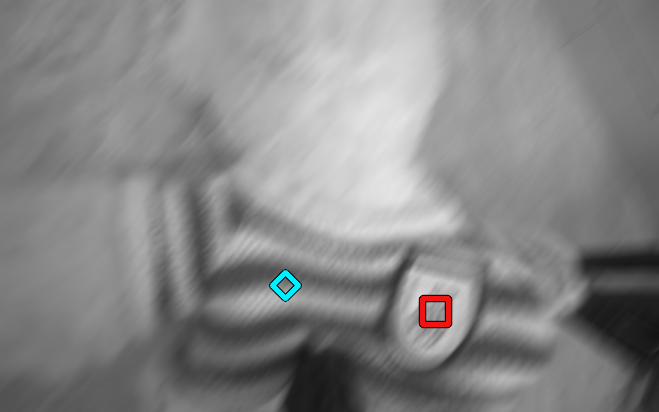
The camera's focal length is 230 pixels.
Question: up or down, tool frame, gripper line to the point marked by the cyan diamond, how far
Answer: Up by 36 mm.

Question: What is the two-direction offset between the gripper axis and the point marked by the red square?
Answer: Right by 39 mm, up by 29 mm.

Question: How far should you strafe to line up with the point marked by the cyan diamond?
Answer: Left by 10 mm.

